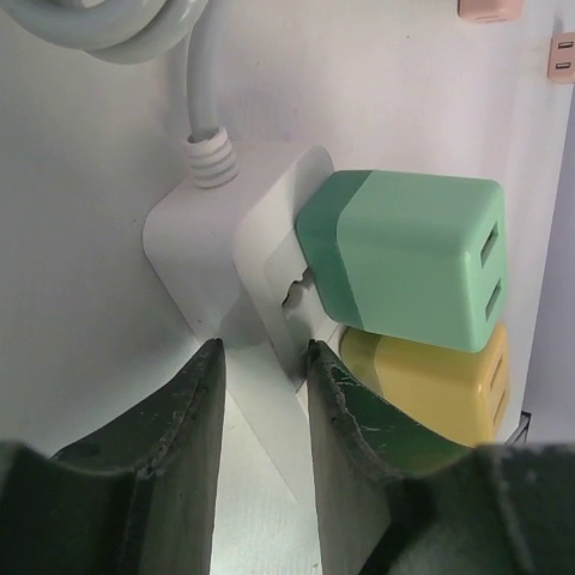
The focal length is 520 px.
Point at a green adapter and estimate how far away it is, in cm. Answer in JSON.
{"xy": [400, 232], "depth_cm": 11.3}
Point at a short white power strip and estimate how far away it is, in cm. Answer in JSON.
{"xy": [224, 254], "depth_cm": 11.7}
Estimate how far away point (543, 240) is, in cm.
61.0
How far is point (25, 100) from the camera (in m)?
0.10
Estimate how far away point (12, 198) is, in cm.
10.4
